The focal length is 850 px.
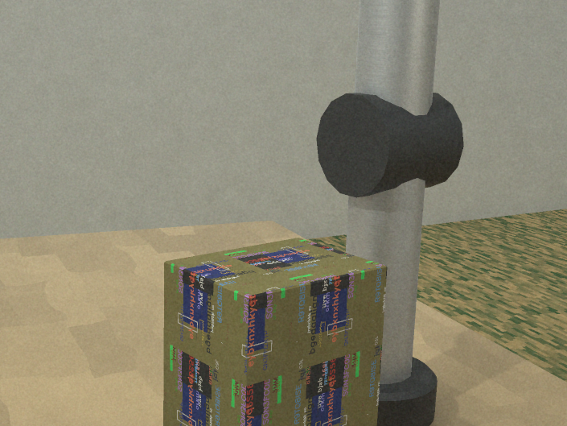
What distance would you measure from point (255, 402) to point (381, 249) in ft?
0.671

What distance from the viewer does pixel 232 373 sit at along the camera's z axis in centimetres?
39.1

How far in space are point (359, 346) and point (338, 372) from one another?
17mm

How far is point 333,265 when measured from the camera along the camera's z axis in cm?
42.7

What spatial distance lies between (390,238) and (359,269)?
148mm

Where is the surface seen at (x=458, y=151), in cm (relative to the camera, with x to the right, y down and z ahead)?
(11.9, -4.1, 57.4)

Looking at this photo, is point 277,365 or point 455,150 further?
point 455,150

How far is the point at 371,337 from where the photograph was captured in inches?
17.07

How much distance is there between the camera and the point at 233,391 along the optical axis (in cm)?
39.1

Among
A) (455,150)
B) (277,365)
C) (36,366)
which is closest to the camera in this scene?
(277,365)

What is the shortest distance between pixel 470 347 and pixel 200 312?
1.365 ft

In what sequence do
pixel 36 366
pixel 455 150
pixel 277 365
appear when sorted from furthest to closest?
pixel 36 366 → pixel 455 150 → pixel 277 365

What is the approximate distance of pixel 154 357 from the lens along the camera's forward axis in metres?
0.710

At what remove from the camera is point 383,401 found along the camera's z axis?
1.873ft

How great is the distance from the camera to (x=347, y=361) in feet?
1.394

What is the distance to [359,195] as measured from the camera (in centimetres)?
55.4

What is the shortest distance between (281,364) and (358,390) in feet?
0.195

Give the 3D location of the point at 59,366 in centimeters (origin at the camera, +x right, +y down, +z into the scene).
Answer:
(-18.0, 12.4, 68.5)

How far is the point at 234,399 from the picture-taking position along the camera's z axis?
0.391m

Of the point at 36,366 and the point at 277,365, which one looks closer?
the point at 277,365

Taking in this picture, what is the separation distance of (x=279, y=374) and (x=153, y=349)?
1.154ft

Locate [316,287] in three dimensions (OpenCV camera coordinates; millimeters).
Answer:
(16, 35, 400)
